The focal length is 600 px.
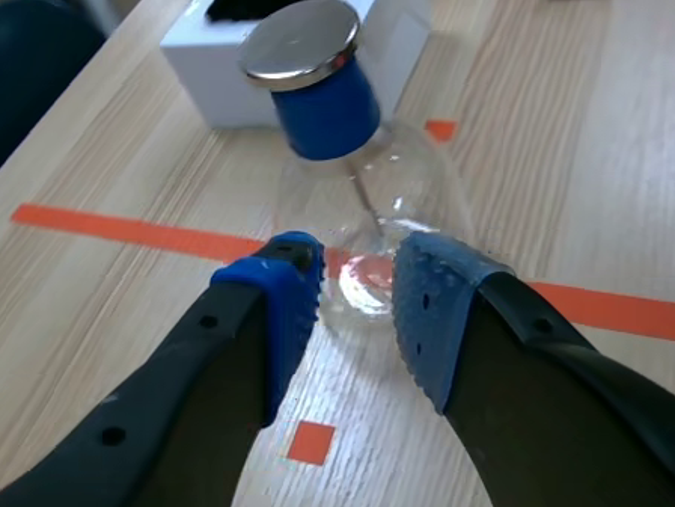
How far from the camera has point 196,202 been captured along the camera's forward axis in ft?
1.378

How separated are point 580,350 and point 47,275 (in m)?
0.408

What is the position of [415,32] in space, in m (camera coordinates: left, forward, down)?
(-0.056, 0.434, -0.160)

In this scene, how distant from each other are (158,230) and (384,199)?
219 mm

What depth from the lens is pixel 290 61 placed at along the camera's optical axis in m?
0.208

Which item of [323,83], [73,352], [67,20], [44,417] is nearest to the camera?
[323,83]

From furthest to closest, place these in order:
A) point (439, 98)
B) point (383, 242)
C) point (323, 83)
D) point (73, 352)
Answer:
point (439, 98) → point (73, 352) → point (383, 242) → point (323, 83)

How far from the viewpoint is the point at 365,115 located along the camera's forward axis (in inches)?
9.22

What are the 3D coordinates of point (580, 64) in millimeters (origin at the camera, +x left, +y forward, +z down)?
(-158, 395, -123)

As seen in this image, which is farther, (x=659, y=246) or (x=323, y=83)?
(x=659, y=246)

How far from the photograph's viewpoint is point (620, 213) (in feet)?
1.048

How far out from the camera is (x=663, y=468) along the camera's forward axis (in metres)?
0.073

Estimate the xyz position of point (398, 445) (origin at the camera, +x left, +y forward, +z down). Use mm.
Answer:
(-28, 276, 89)

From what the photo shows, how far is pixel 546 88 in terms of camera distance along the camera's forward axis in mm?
391

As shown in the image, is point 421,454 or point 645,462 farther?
point 421,454

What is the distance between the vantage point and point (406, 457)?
0.271 meters

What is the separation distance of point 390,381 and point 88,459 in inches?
9.27

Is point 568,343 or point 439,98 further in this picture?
point 439,98

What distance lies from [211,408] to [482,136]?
1.064 ft

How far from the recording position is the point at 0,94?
57.8 cm

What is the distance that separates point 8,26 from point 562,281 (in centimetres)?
58.9

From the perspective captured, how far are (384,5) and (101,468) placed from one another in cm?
36.4

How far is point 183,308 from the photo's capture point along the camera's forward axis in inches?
14.29
